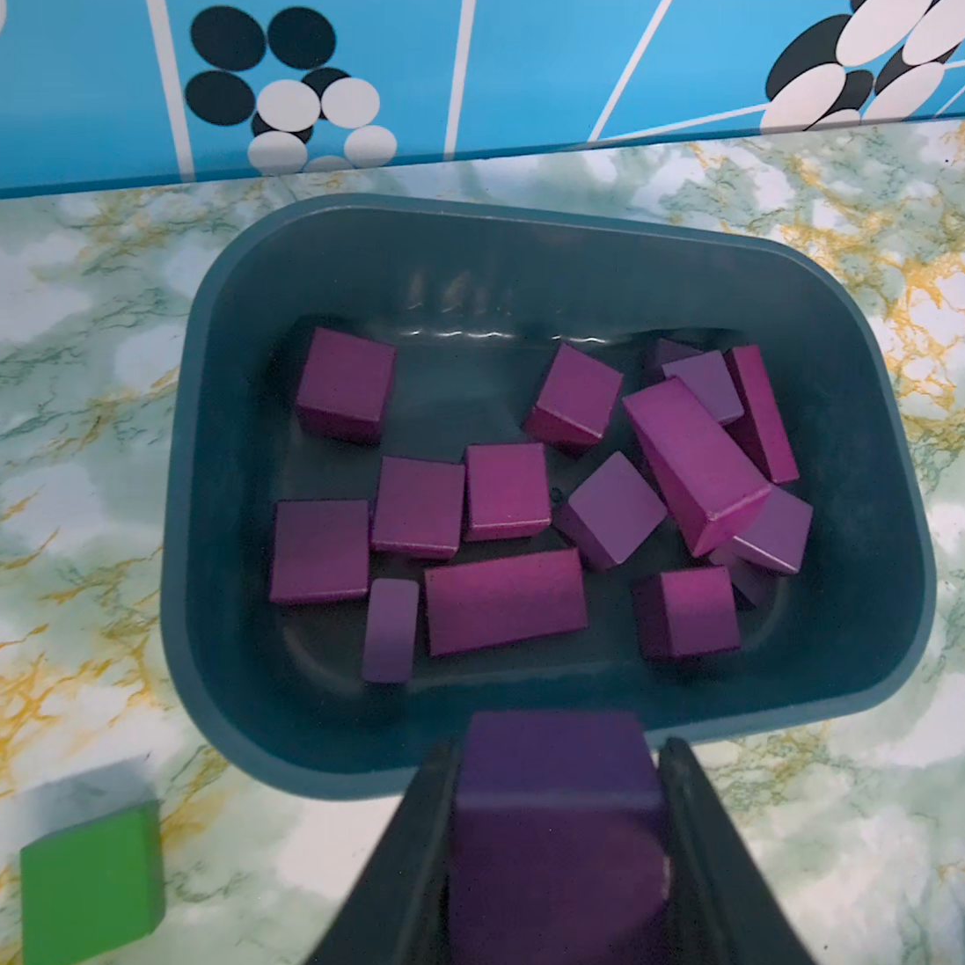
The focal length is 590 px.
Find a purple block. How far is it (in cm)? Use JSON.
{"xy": [559, 818], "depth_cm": 7.4}
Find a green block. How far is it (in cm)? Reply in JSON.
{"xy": [95, 866], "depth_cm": 16.4}
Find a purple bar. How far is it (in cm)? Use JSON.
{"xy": [494, 603], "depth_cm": 21.0}
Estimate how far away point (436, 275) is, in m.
0.221
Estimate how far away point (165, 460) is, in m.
0.211
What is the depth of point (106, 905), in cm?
16.2
